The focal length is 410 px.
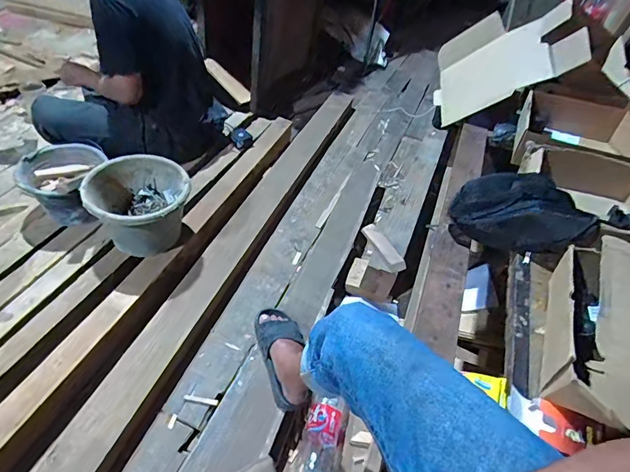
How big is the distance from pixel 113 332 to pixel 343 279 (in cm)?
68.3

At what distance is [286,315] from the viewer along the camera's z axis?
1.122m

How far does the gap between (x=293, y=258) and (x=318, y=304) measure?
290 mm

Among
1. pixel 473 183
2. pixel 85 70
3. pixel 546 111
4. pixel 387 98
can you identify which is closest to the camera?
pixel 473 183

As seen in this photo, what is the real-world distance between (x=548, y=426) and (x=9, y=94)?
223.3 cm

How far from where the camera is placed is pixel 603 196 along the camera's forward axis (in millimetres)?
990

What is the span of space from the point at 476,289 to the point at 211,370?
837mm

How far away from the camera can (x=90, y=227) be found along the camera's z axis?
4.078ft

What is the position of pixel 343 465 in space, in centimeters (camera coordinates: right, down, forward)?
(7.2, 56.7, 101.8)

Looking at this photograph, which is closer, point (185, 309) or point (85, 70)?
point (185, 309)

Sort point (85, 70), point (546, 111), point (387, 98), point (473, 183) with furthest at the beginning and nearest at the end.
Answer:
point (387, 98)
point (85, 70)
point (546, 111)
point (473, 183)

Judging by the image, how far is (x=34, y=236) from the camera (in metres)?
1.205

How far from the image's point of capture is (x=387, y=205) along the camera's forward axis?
5.454 feet

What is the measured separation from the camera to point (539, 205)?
2.701 ft

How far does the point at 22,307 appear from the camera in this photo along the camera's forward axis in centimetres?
107.0

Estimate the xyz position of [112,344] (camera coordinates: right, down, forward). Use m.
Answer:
(-0.543, 0.292, 1.109)

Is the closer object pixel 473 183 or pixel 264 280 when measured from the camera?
pixel 473 183

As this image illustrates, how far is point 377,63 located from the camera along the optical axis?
2.586 metres

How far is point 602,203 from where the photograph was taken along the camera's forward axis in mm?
1001

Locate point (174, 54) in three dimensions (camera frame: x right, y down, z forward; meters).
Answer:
(-0.440, -0.568, 1.300)

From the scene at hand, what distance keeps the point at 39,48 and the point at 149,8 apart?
146.3 centimetres

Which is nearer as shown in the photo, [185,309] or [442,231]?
[442,231]

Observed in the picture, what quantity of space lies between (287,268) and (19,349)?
0.766 m
